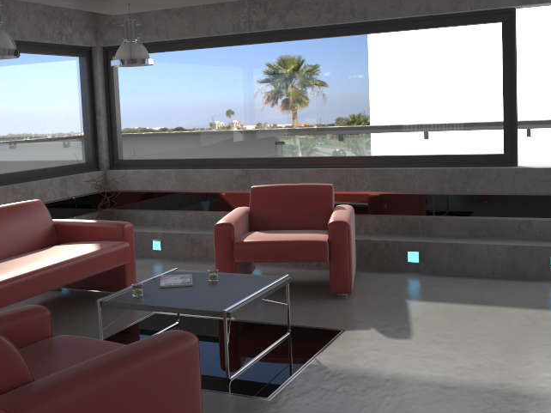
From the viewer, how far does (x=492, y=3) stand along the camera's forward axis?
7178mm

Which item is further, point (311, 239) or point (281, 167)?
point (281, 167)

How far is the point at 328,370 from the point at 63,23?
5422 mm

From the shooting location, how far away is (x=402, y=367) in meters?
4.82

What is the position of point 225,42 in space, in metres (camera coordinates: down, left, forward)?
(-1.83, 0.56, 8.43)

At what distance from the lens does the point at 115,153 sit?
9.20 m

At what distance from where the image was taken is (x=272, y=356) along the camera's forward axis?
16.7 feet

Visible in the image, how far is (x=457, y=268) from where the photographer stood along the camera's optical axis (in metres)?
7.26

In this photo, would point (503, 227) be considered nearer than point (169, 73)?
Yes

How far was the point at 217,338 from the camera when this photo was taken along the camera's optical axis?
18.1 ft

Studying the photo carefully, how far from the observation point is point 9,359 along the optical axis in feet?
8.95

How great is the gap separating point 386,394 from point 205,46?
206 inches

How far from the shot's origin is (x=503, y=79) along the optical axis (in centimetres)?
737

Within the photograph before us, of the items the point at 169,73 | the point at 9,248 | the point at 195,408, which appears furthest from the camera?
the point at 169,73

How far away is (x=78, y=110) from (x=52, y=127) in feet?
1.72

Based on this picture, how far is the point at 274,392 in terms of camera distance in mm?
4443

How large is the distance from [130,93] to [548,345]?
18.9 feet

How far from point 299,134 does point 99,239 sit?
8.56 ft

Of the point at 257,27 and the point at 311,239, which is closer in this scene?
the point at 311,239

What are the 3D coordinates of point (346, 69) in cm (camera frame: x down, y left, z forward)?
(-143, -74, 799)

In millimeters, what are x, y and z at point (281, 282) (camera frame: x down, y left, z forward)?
(530, -42, 5341)

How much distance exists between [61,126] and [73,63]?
79 cm

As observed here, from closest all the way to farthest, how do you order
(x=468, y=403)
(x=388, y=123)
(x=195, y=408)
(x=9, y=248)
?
(x=195, y=408), (x=468, y=403), (x=9, y=248), (x=388, y=123)
